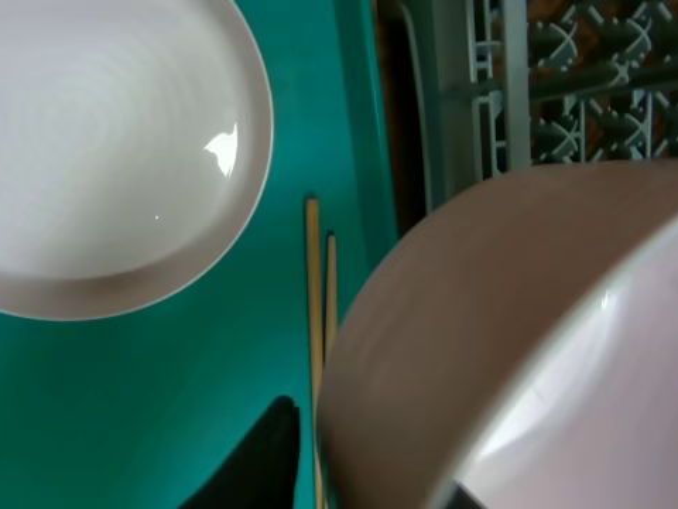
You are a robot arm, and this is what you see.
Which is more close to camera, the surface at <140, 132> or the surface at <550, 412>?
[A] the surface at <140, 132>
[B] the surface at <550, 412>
B
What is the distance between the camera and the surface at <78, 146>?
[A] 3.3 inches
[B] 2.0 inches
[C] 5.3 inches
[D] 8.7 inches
D
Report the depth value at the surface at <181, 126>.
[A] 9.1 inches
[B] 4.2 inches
A
